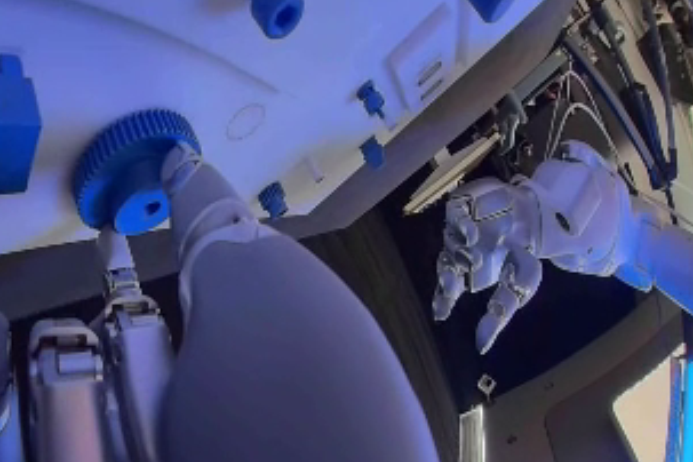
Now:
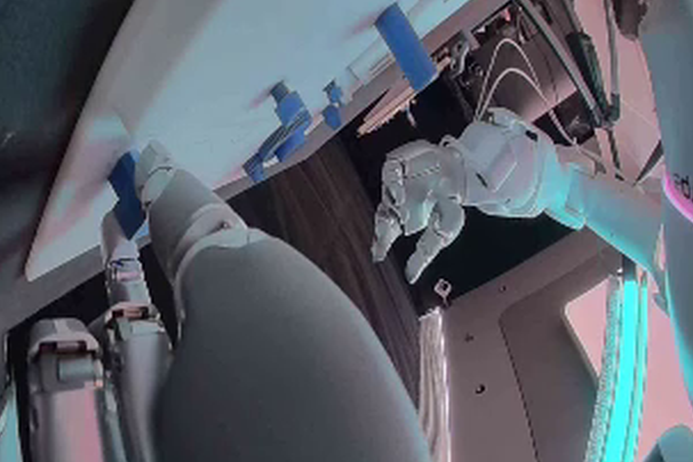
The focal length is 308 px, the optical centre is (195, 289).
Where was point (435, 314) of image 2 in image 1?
[477, 412]
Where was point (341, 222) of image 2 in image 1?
[384, 306]
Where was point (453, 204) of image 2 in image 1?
[529, 255]
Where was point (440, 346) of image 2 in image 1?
[480, 448]
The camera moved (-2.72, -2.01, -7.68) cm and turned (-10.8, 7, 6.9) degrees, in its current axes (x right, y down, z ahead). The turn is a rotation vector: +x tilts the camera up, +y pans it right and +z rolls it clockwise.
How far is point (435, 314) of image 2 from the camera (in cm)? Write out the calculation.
In image 1: (477, 412)
Lens distortion: too large to triangulate
Depth by eye ≈ 244.6 cm
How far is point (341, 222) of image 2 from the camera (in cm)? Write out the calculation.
In image 1: (384, 306)
Lens distortion: too large to triangulate
Depth by eye ≈ 175.9 cm
